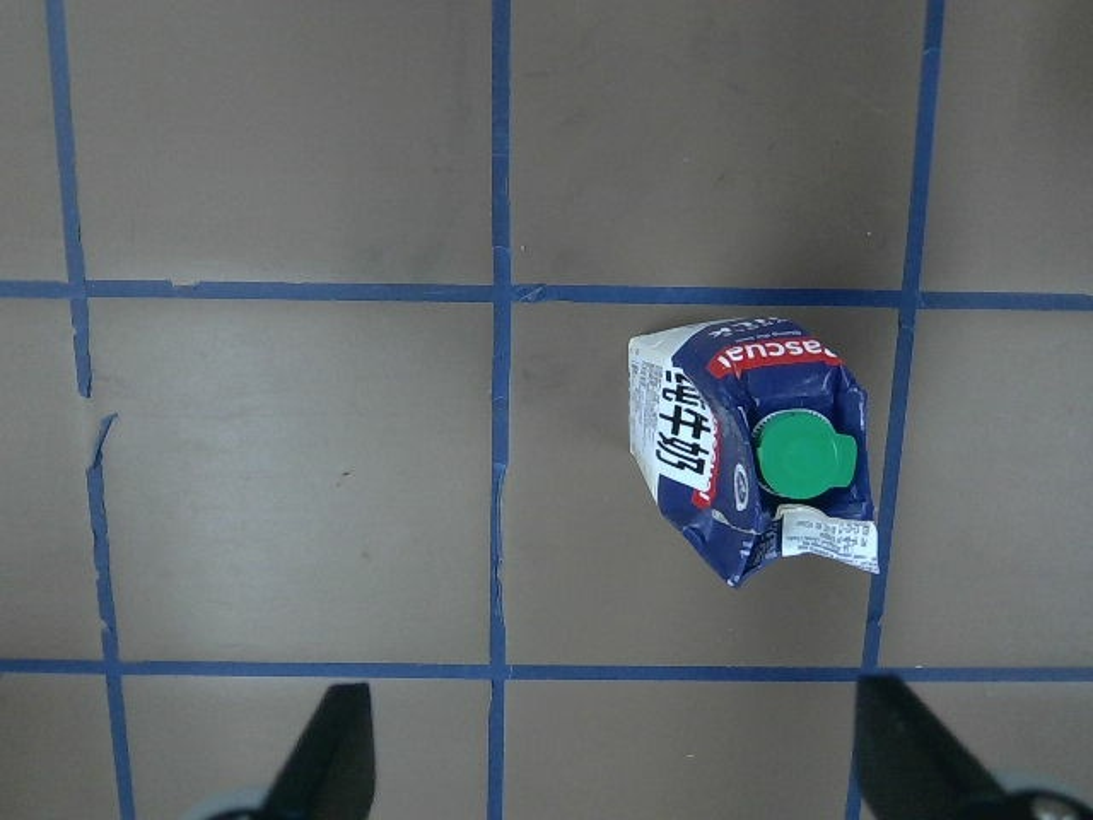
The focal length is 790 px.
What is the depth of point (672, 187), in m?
0.448
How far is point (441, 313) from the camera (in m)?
0.460
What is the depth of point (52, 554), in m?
0.486
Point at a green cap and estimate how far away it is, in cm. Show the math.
Position in the image: (806, 460)
Edges: (759, 454), (856, 454)
Apparent size = 856 - 759 = 97 px
Actual size ≈ 3.5 cm
Depth = focal length * actual size / apparent size = 790 * 3.5 / 97 = 28.5 cm
